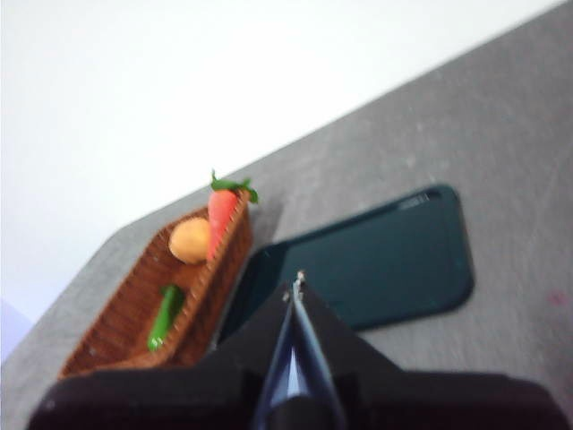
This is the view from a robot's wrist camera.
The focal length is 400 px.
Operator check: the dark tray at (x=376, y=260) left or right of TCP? right
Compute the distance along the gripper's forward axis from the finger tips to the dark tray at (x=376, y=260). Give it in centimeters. 23.6
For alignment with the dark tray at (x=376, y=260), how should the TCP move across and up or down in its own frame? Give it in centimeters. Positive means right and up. 8.2, -11.3
